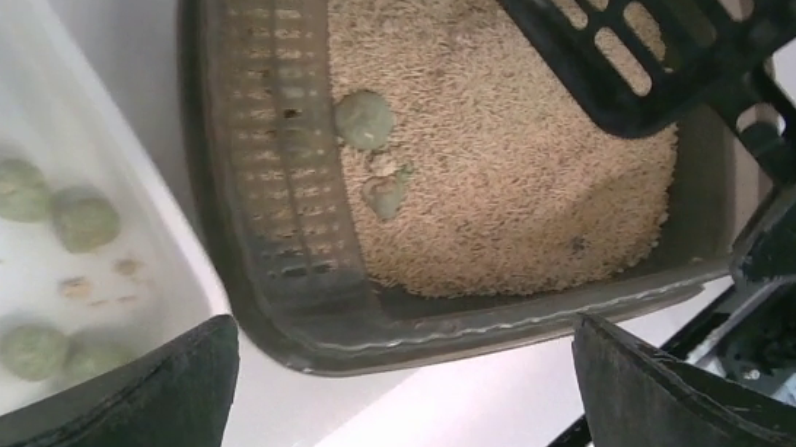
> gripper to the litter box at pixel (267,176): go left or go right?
left
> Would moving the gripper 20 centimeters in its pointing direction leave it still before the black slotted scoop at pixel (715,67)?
no
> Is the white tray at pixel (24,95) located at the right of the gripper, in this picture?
no
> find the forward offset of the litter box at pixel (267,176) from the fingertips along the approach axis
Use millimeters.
130
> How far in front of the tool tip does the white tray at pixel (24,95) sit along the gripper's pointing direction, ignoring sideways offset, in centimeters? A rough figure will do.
18
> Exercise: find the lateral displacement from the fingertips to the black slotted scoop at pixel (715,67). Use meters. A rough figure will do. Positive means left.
-0.12
